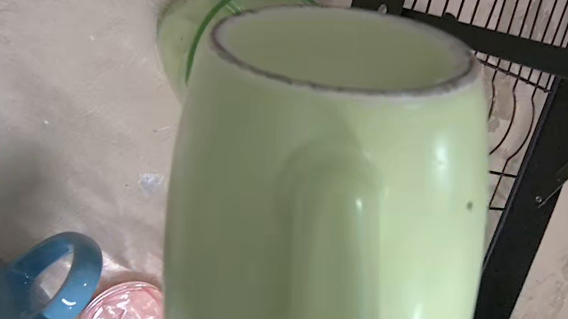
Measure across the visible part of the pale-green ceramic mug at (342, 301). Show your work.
Real size ≈ 6.2 cm
Opposite edges: (165, 285), (472, 313)
Apparent size = √((472 - 165)² + (313 - 285)²) = 308 px
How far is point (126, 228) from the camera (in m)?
0.31
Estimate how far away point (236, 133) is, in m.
0.08
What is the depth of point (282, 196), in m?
0.08
